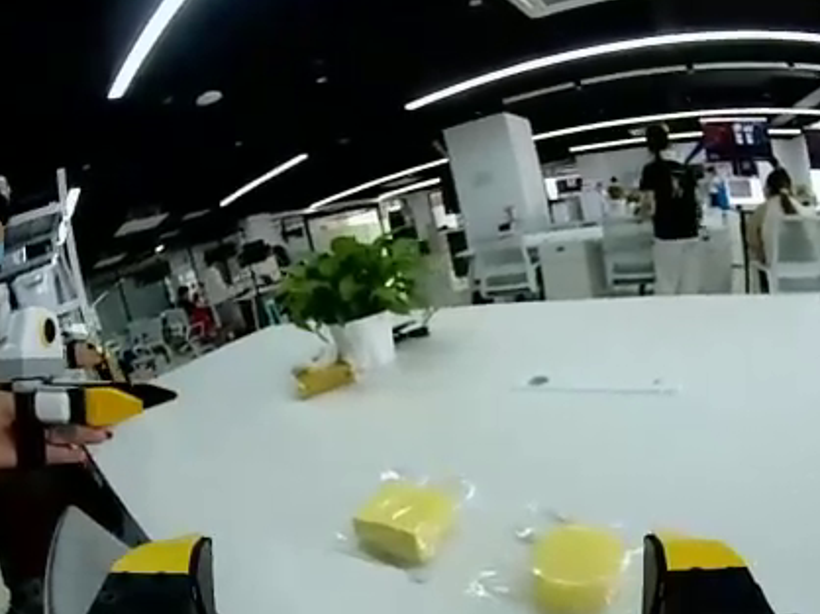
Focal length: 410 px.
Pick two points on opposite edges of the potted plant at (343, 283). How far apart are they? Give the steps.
Actual span ≈ 26.3 cm
Edges: (303, 262), (400, 313)
Span in the image = √((400 - 303)² + (313 - 262)²) = 110 px
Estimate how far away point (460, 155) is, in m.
5.417
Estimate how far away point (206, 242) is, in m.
5.479
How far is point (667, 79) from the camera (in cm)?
394.8
